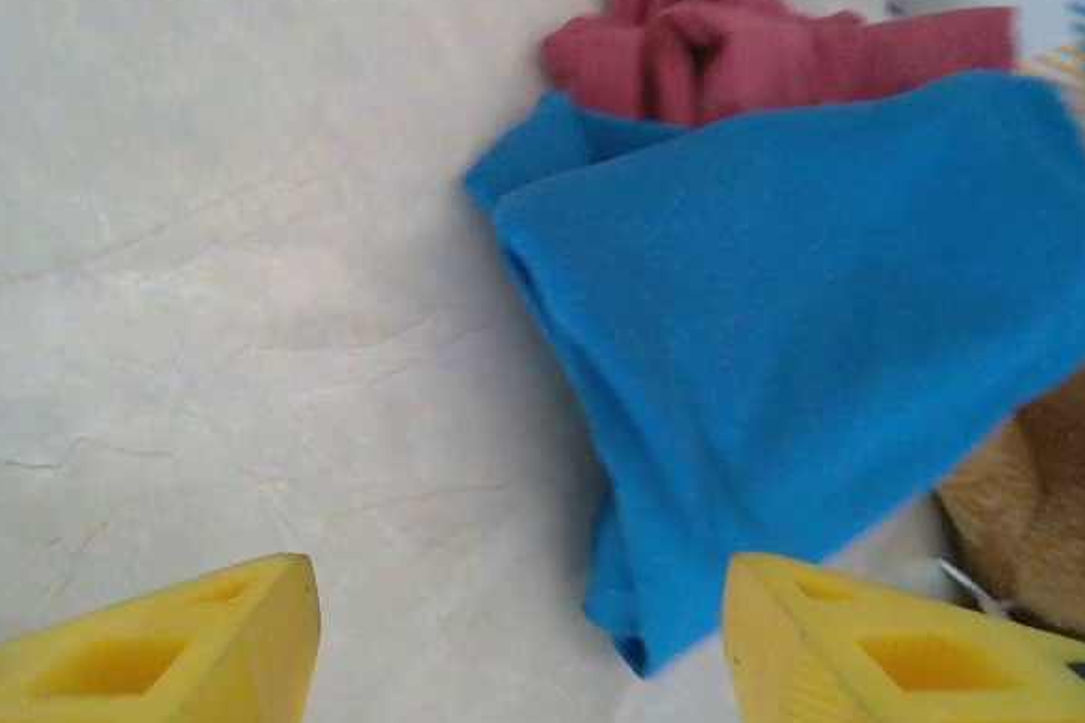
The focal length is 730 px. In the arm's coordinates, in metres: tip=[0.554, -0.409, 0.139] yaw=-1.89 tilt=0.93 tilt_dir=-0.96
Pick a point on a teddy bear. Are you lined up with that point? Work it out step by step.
Teddy bear: pixel (1046, 502)
Where the gripper would land if lowered vertically: (237, 550)
Error right in the picture ≈ 0.357 m
Error up in the picture ≈ 0.007 m
Picture right, in the arm's axes = (cos(yaw), sin(yaw)) = (cos(-1.89), sin(-1.89)) = (-0.314, -0.949)
Picture up, in the arm's axes = (-sin(yaw), cos(yaw)) = (0.949, -0.314)
Move = error right * picture right + error up * picture up = 0.357 * (-0.314, -0.949) + 0.007 * (0.949, -0.314) = (-0.105, -0.341) m
New position = tip + move = (0.554, -0.409) + (-0.105, -0.341) = (0.449, -0.750) m
Distance to move = sqrt((-0.105)^2 + (-0.341)^2) = 0.357 m
Lined up (within 0.02 m)? 0.357 >= 0.02, so no
